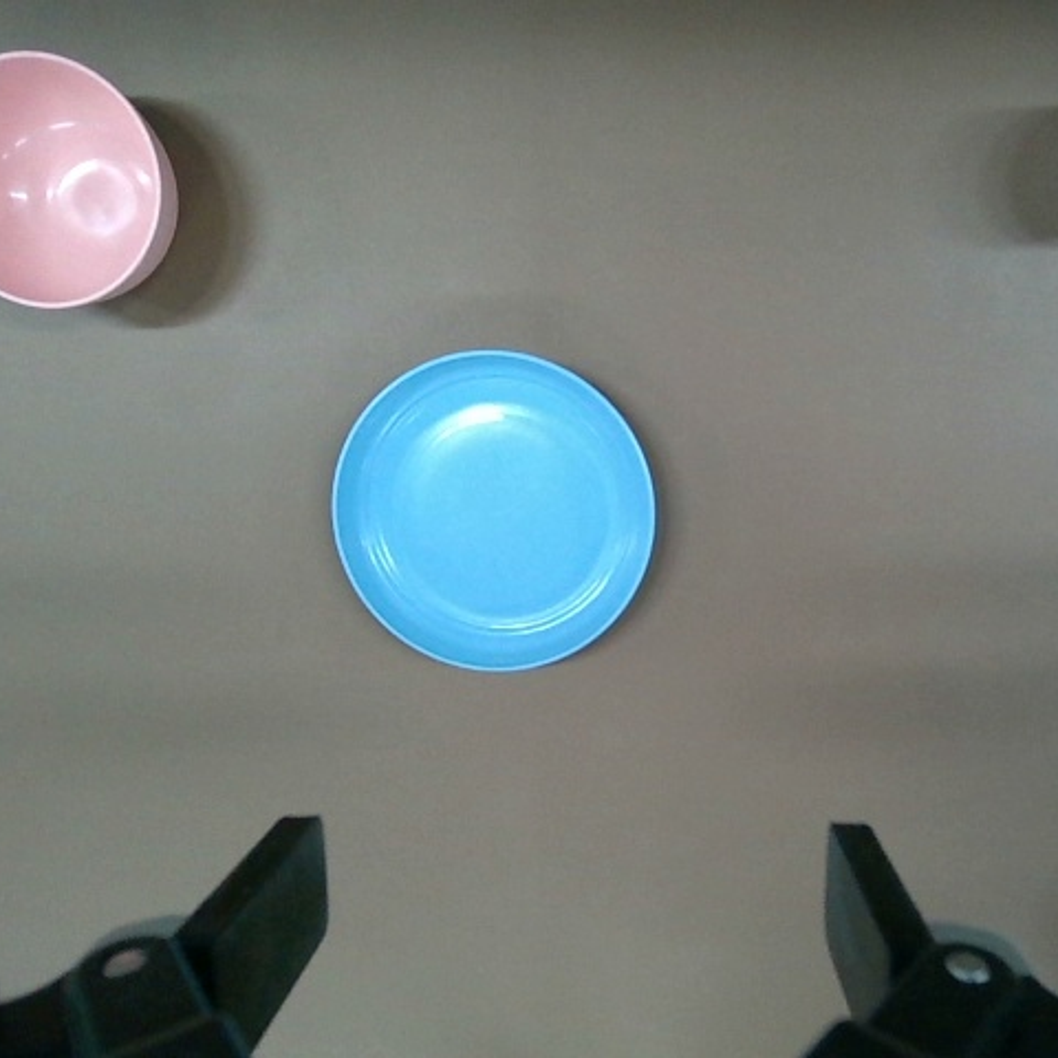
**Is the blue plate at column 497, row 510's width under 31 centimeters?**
Yes

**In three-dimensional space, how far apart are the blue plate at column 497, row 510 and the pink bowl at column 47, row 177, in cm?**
The distance is about 33.0 centimeters.

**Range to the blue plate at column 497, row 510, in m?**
The blue plate at column 497, row 510 sits about 0.537 meters away.

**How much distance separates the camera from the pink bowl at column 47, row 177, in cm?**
The pink bowl at column 47, row 177 sits about 50.2 centimeters away.

